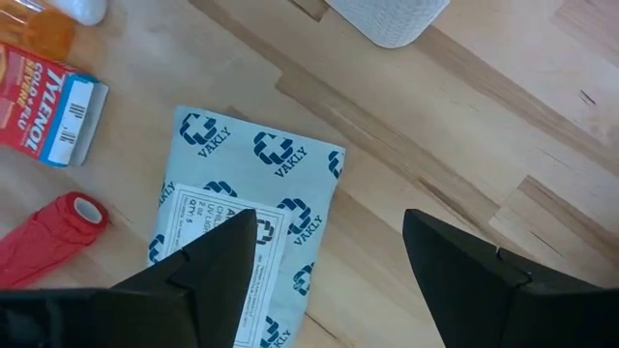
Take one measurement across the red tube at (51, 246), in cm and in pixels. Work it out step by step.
Real size ≈ 4.2 cm
Endpoints: (31, 215), (62, 263)
Apparent size = √((62 - 31)² + (263 - 215)²) = 57 px
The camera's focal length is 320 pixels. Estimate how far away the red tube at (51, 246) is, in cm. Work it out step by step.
Depth = focal length · real size / apparent size = 320 · 4.2 / 57 = 23.6 cm
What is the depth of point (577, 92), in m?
0.208
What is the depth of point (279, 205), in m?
0.201
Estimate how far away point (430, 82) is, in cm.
21.9
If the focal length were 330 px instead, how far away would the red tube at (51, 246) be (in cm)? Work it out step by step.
Depth = focal length · real size / apparent size = 330 · 4.2 / 57 = 24.3 cm
